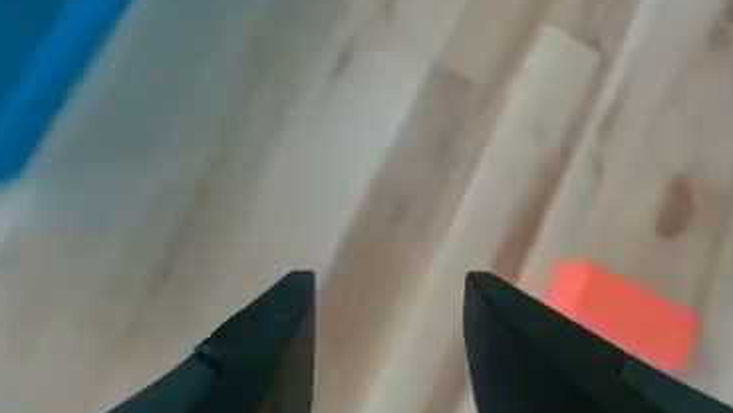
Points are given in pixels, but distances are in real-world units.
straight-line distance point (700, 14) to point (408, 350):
0.250 meters
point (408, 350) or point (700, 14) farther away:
point (700, 14)
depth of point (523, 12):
0.344 meters
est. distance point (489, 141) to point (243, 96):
0.126 meters
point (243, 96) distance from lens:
0.310 meters
